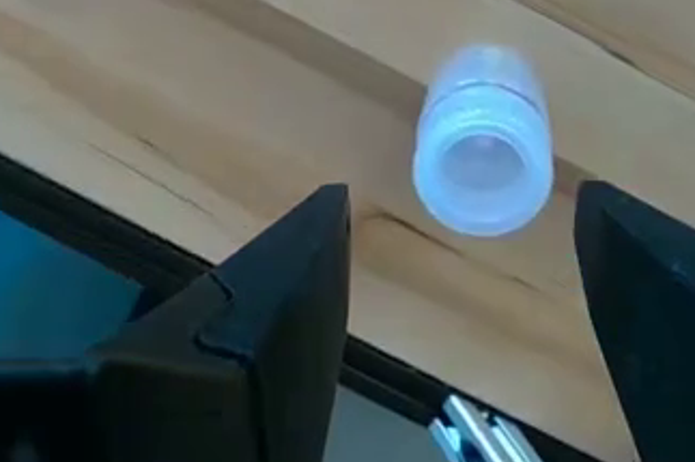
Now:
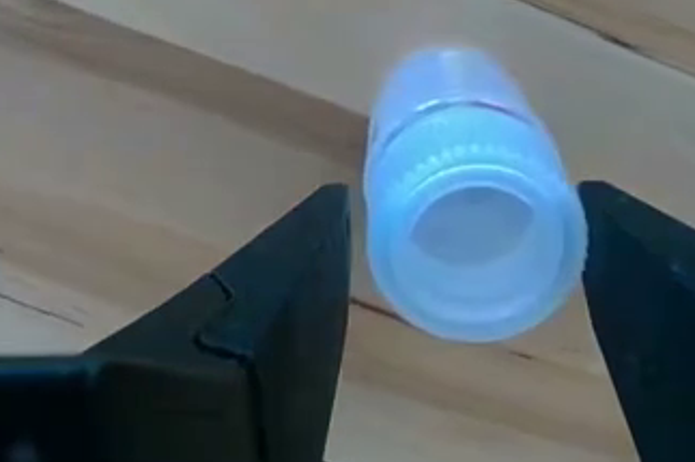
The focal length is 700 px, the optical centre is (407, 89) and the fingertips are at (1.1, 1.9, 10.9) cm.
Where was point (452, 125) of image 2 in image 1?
[479, 96]
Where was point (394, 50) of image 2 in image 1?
[451, 42]
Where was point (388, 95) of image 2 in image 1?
[442, 72]
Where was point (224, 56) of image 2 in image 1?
[333, 32]
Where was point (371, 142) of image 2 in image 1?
[425, 103]
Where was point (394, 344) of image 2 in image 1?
[422, 255]
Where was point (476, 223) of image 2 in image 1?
[481, 155]
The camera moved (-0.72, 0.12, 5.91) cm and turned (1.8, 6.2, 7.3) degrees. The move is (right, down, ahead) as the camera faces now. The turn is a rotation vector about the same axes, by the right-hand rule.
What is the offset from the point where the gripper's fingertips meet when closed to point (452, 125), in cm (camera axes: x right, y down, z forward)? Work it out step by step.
Same point in image 1: (479, 96)
Lens distortion: small
With the camera's turn undone = (479, 96) rotated by (-1.8, -6.2, -7.3) degrees = (405, 114)
Shift in x = 405 - 452 = -47 px
Pixels from centre = 405 - 407 = -2 px
Depth = (focal length * move right - pixels from centre * move ahead) / shift = (700 * (-0.72) - (-2) * 5.91) / (-47) = (-504 - (-11.82)) / (-47) = -492.18 / (-47) = 10.5 cm
Right of the camera = (x - centre x) * depth / focal length = (452 - 407) * 10.5 / 700 = 0.7 cm
Down from the camera = (y - centre y) * depth / focal length = (125 - 89) * 10.5 / 700 = 0.5 cm
Offset = (right, down, depth) - fingertips = (0.7, 0.5, 10.5) - (1.1, 1.9, 10.9) = (-0.4, -1.4, -0.4) cm
Would the fingertips close on that exact spot? maybe
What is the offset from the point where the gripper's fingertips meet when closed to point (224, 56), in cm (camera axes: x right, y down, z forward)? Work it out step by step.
Same point in image 1: (333, 32)
Lens distortion: small
With the camera's turn undone = (333, 32) rotated by (-1.8, -6.2, -7.3) degrees = (250, 68)
Shift in x = 250 - 224 = 26 px
Pixels from centre = 250 - 407 = -157 px
Depth = (focal length * move right - pixels from centre * move ahead) / shift = (700 * (-0.72) - (-157) * 5.91) / 26 = (-504 - (-927.87)) / 26 = 423.87 / 26 = 16.3 cm
Right of the camera = (x - centre x) * depth / focal length = (224 - 407) * 16.3 / 700 = -4.3 cm
Down from the camera = (y - centre y) * depth / focal length = (56 - 89) * 16.3 / 700 = -0.8 cm
Offset = (right, down, depth) - fingertips = (-4.3, -0.8, 16.3) - (1.1, 1.9, 10.9) = (-5.4, -2.7, 5.4) cm
Would the fingertips close on that exact spot? no
